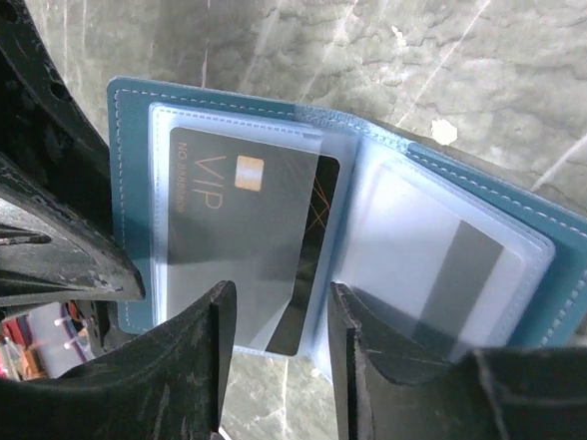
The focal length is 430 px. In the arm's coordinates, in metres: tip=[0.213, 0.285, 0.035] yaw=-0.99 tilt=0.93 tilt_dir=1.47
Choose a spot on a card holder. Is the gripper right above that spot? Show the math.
Card holder: pixel (562, 249)
Going straight down, the gripper lands at: (298, 284)
Gap right in the picture ≈ 0.077 m
Gap up in the picture ≈ 0.031 m
Picture right, in the arm's axes = (cos(yaw), sin(yaw)) = (cos(-0.99), sin(-0.99)) = (0.549, -0.836)
Picture up, in the arm's axes = (-sin(yaw), cos(yaw)) = (0.836, 0.549)
Move = gap right × picture right + gap up × picture up = 0.077 × (0.549, -0.836) + 0.031 × (0.836, 0.549) = (0.068, -0.047) m
Goal = tip + move = (0.213, 0.285) + (0.068, -0.047) = (0.281, 0.238) m
Distance to move = √(0.068² + (-0.047)²) = 0.083 m
Lined up (within 0.02 m)? 0.083 ≥ 0.02, so no
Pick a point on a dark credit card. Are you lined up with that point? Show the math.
Dark credit card: pixel (251, 187)
Going straight down, the gripper lands at: (298, 284)
Gap right in the picture ≈ -0.009 m
Gap up in the picture ≈ 0.035 m
Picture right, in the arm's axes = (cos(yaw), sin(yaw)) = (cos(-0.99), sin(-0.99)) = (0.549, -0.836)
Picture up, in the arm's axes = (-sin(yaw), cos(yaw)) = (0.836, 0.549)
Move = gap right × picture right + gap up × picture up = -0.009 × (0.549, -0.836) + 0.035 × (0.836, 0.549) = (0.024, 0.027) m
Goal = tip + move = (0.213, 0.285) + (0.024, 0.027) = (0.237, 0.312) m
Distance to move = √(0.024² + 0.027²) = 0.036 m
Lined up (within 0.02 m)? 0.036 ≥ 0.02, so no
